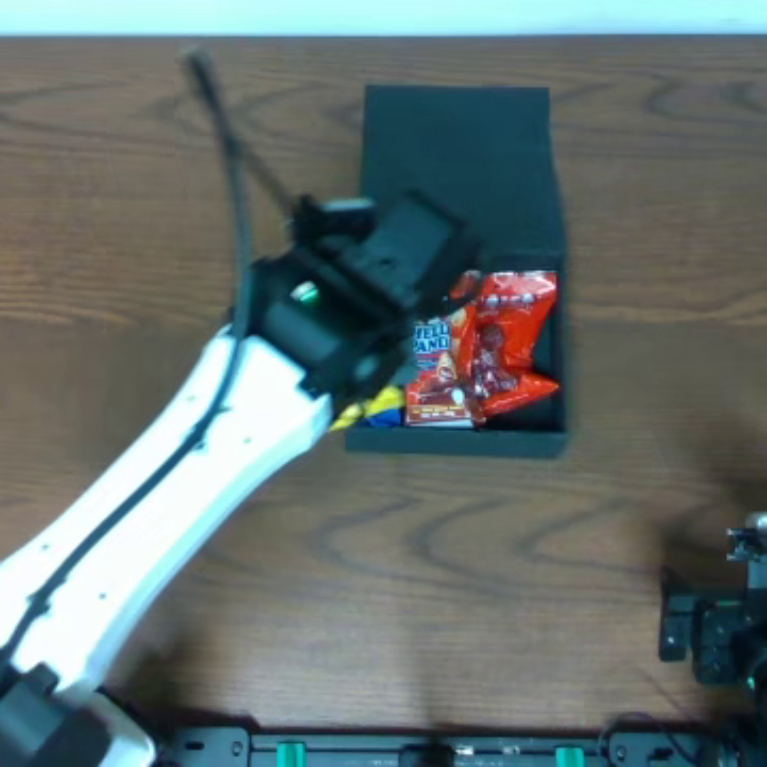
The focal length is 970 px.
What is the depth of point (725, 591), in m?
0.72
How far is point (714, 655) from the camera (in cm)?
71.2
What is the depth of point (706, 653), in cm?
71.1
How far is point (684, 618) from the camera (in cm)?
72.4
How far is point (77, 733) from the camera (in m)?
0.42
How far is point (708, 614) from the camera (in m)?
0.70
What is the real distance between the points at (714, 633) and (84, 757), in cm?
45.5
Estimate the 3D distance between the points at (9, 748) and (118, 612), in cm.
6.7
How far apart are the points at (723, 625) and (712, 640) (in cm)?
1.4
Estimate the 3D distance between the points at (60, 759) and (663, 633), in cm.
46.8
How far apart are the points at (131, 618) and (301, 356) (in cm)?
14.4
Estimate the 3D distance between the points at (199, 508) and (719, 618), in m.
0.43
